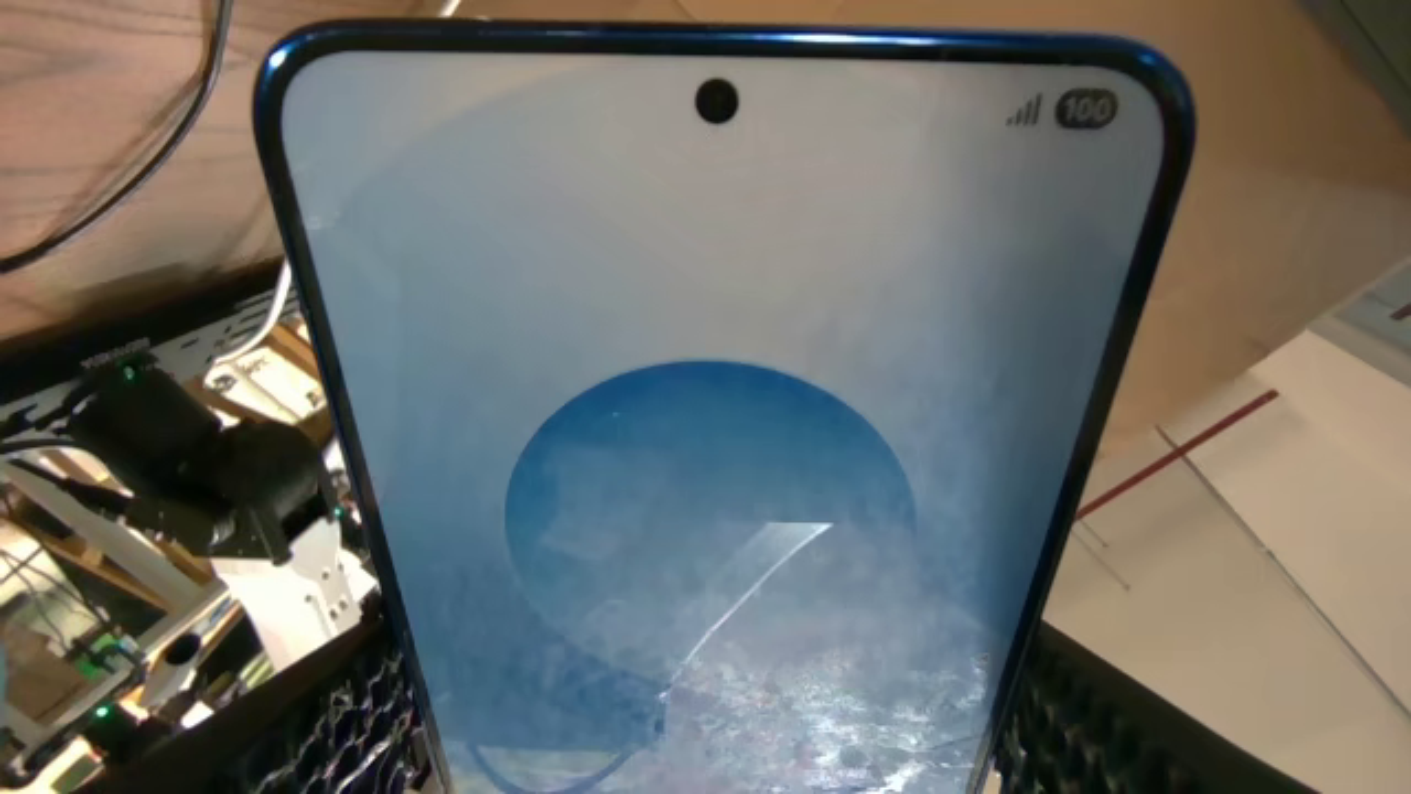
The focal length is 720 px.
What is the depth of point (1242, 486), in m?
2.66
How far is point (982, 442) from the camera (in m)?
0.07
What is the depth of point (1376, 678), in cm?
201.7
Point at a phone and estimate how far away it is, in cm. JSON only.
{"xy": [722, 267], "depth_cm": 6.4}
